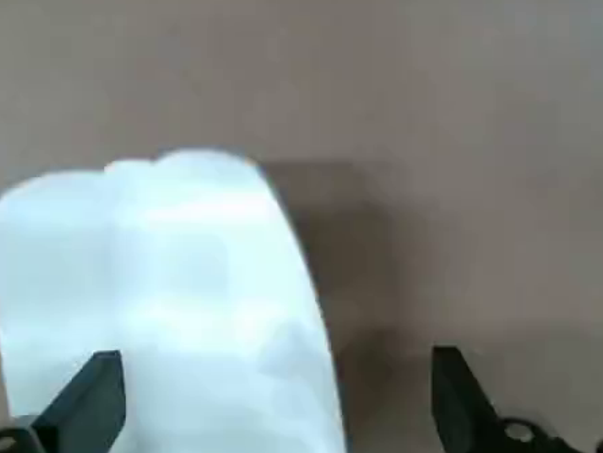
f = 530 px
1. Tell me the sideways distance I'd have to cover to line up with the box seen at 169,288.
About 0.031 m to the left, I think.
